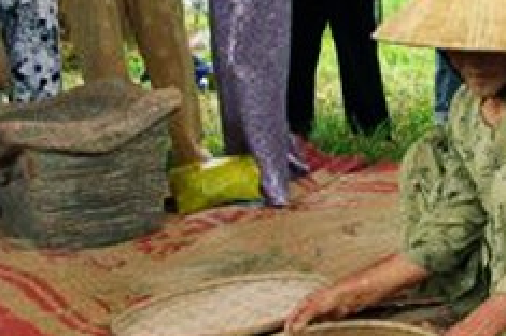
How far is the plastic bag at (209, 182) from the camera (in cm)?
487.1
